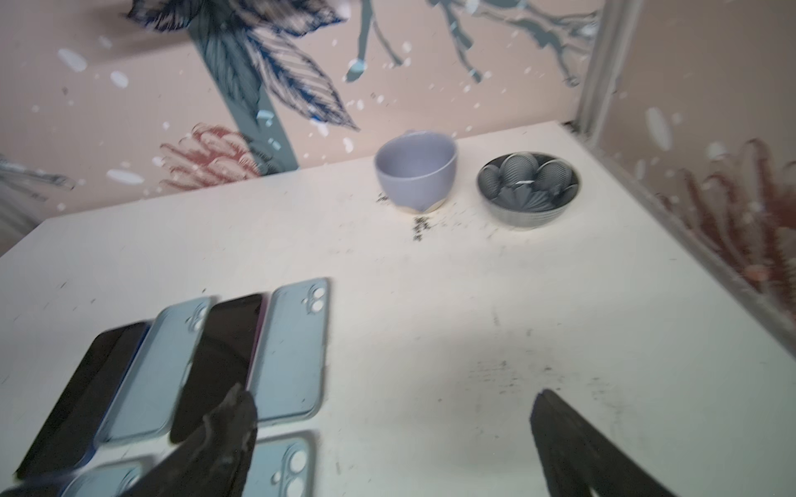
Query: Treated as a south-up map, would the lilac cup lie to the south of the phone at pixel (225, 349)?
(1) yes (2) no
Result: 1
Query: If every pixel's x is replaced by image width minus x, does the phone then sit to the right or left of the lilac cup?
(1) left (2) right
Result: 2
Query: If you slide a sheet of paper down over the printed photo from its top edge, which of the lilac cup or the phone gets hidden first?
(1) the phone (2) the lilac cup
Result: 2
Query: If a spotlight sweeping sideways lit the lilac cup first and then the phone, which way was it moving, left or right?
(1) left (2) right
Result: 1
